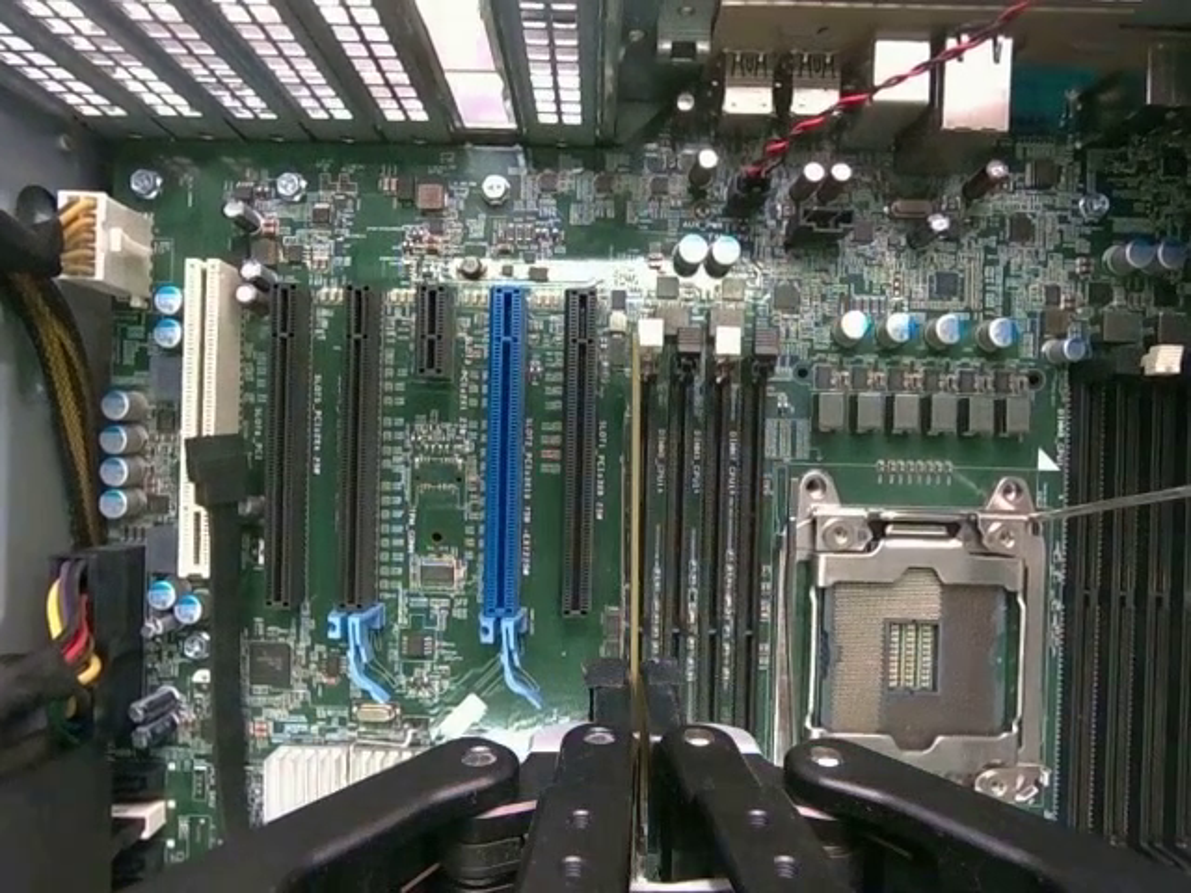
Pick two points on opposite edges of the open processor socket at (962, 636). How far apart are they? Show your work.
Physical span ≈ 6.6 cm
Edges: (812, 638), (1045, 636)
Apparent span = √((1045 − 812)² + (638 − 636)²) = 233 px
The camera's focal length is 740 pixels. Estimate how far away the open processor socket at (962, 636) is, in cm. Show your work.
Depth = focal length × physical span / apparent span = 740 × 6.6 / 233 = 21.0 cm
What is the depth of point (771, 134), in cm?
20.3
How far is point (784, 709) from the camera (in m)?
0.206
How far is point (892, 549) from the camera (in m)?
0.202
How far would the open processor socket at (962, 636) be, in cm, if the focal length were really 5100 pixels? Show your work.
Depth = focal length × physical span / apparent span = 5100 × 6.6 / 233 = 144.5 cm
